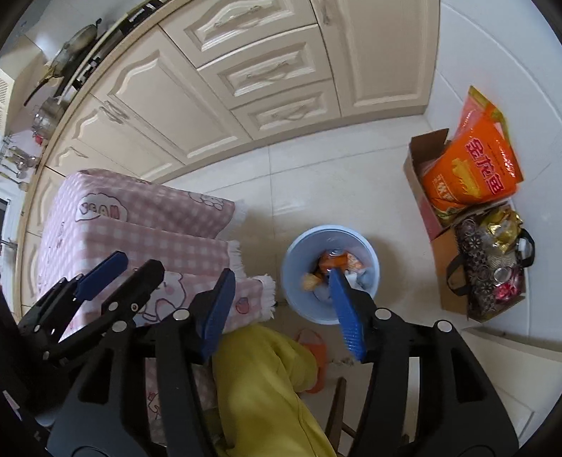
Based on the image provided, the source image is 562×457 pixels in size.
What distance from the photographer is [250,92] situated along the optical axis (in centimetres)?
66.1

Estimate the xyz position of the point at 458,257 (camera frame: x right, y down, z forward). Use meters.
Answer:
(0.397, 0.072, 0.371)

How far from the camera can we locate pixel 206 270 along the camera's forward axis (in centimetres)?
32.8

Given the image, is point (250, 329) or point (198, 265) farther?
point (250, 329)

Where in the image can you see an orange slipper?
(314, 347)

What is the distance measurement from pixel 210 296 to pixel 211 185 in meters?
1.052

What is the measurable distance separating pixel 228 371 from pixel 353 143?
0.903 metres

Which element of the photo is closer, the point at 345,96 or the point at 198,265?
the point at 198,265

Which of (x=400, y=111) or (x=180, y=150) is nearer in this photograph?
(x=400, y=111)

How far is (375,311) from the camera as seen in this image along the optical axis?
0.079 m

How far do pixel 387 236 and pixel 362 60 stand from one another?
62.2 centimetres

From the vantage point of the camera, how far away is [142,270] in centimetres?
11.5

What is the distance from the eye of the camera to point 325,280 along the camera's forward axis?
716 mm

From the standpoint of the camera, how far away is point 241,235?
92.8cm

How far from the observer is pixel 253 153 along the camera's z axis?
101.8 cm

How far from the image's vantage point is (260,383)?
0.981 ft

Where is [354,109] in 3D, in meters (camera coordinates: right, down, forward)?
(0.297, -0.478, 0.761)

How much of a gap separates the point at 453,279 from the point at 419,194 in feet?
1.100
